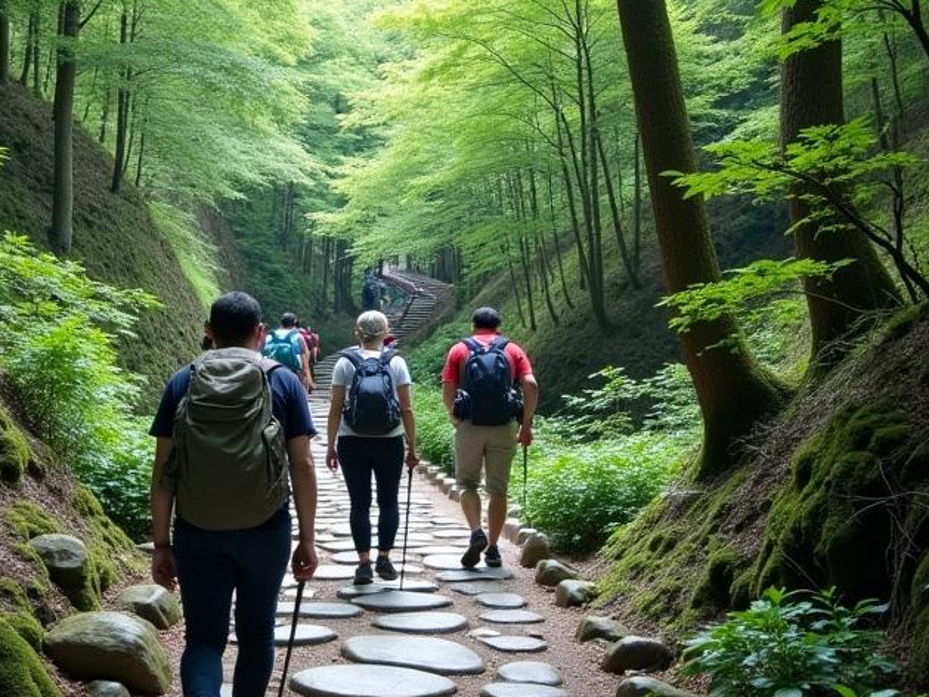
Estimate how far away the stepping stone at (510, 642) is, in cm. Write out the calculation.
Edges: (478, 641), (547, 646)
Real span ≈ 39.5 cm
Apparent span = √((547 − 478)² + (646 − 641)²) = 69 px
Focal length ≈ 980 px
Depth = focal length × real span ÷ apparent span = 980 × 39.5 ÷ 69 = 561.0 cm
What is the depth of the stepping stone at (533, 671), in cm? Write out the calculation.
Edges: (496, 670), (561, 677)
Real span ≈ 33.5 cm
Apparent span = √((561 − 496)² + (677 − 670)²) = 65 px
Depth = focal length × real span ÷ apparent span = 980 × 33.5 ÷ 65 = 505.1 cm
